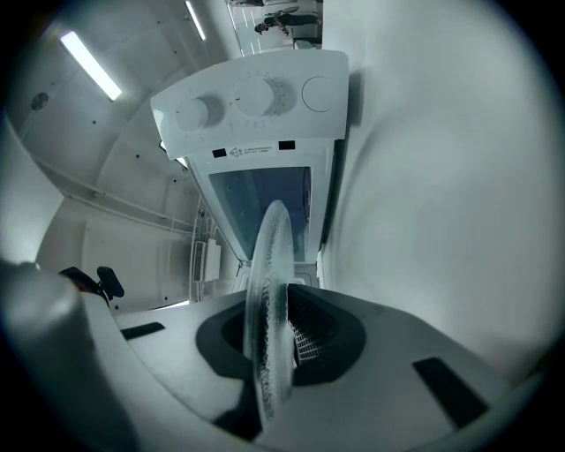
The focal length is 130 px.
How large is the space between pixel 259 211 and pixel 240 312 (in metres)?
0.483

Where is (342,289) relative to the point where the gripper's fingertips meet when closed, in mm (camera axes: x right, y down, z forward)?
(97, 51, 82)

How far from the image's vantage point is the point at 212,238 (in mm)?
2927

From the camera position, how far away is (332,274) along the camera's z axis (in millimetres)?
253

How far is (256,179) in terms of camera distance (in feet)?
1.538

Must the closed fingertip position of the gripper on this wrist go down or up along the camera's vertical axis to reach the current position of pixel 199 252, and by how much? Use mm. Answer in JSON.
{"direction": "down", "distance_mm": 567}

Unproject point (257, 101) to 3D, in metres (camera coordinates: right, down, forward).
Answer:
(-0.025, -0.111, 0.094)

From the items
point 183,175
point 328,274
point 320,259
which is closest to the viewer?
point 328,274

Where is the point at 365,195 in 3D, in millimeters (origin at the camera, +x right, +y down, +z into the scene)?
(82, -29, 122)

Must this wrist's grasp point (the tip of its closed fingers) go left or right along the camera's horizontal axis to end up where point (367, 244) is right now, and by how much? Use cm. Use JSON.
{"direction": "right", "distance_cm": 8.9}

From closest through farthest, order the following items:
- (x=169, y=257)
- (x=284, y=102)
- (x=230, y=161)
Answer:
(x=284, y=102), (x=230, y=161), (x=169, y=257)

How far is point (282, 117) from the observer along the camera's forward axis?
116 millimetres

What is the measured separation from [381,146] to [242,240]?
13.59 inches

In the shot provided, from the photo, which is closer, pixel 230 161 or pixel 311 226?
pixel 230 161

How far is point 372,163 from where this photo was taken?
0.341ft

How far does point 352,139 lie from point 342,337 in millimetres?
187

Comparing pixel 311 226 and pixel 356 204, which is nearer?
pixel 356 204

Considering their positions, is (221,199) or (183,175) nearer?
(221,199)

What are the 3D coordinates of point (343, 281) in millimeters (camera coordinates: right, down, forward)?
(89, 88, 183)

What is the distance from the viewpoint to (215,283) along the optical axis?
3053mm

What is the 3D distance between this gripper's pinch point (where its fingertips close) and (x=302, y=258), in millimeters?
287

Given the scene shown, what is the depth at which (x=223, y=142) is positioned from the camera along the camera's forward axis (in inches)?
5.37

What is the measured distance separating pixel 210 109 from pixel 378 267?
22.9cm

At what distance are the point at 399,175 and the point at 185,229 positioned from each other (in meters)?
3.457

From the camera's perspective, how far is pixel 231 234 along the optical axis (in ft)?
1.001

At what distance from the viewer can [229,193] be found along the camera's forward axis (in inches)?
12.52

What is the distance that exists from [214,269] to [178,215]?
1508 mm
